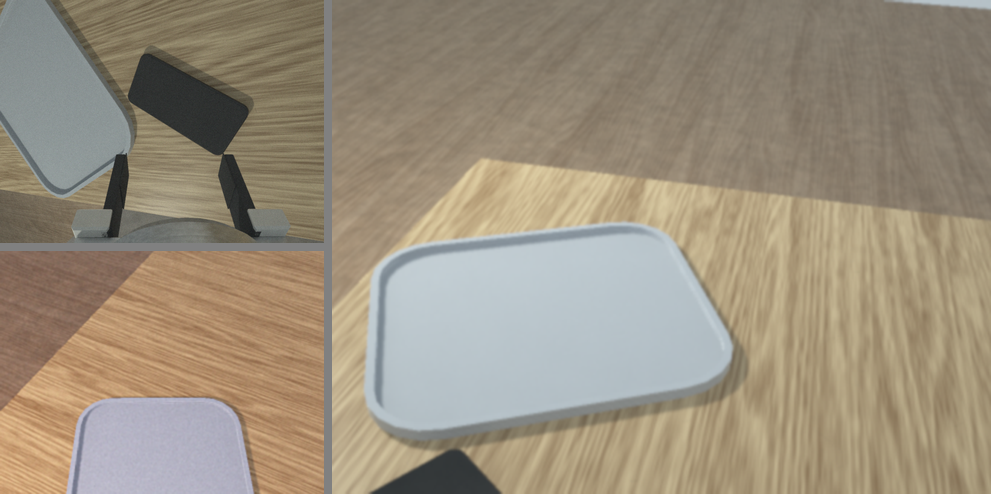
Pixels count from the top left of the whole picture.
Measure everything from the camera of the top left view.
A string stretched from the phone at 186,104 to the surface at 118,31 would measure 5.3 inches.
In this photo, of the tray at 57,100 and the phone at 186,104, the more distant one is the tray.
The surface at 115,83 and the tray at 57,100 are 5.1 inches apart.
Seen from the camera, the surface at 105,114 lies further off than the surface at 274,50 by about 4.7 inches.
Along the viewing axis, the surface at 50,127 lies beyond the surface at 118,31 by 4.6 inches.
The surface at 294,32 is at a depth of 8.3 inches.
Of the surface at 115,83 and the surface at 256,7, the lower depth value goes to the surface at 256,7.
